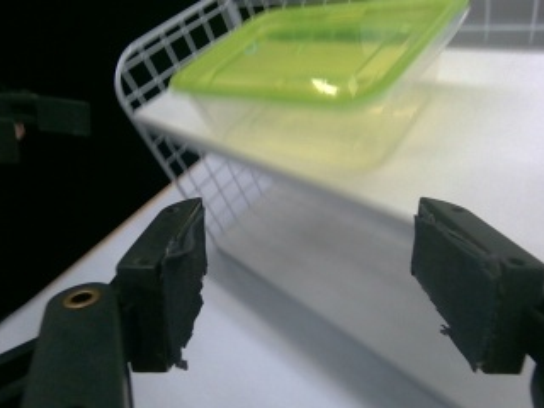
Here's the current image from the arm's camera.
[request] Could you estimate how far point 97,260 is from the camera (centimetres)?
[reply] about 52.8cm
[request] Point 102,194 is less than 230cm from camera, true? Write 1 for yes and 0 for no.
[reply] 1
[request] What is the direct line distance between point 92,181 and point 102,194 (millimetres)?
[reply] about 43mm
